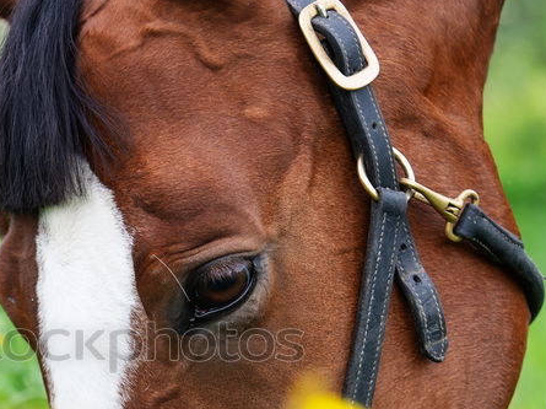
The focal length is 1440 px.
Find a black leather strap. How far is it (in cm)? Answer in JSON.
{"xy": [374, 294], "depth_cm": 91.1}
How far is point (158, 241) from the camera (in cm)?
86.5
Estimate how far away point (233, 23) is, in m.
0.916
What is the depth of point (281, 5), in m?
0.925
